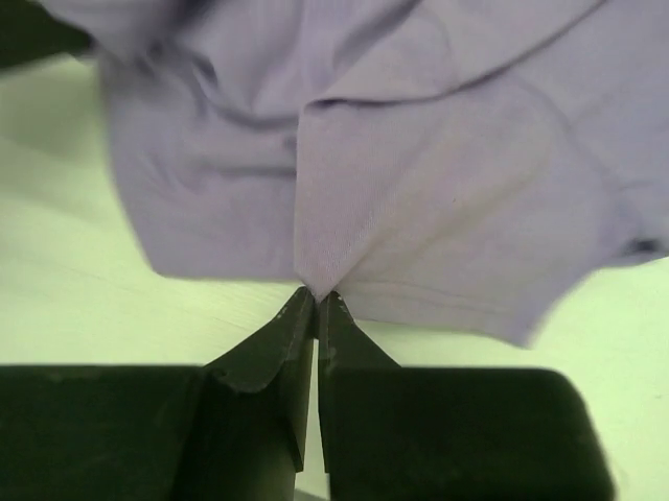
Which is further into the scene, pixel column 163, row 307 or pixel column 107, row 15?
Pixel column 163, row 307.

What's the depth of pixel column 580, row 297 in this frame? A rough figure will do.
25 cm.

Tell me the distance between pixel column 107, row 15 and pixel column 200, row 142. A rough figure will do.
8 cm.

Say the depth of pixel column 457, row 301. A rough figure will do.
24 cm.

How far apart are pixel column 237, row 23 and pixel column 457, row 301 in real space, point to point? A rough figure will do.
21 cm.

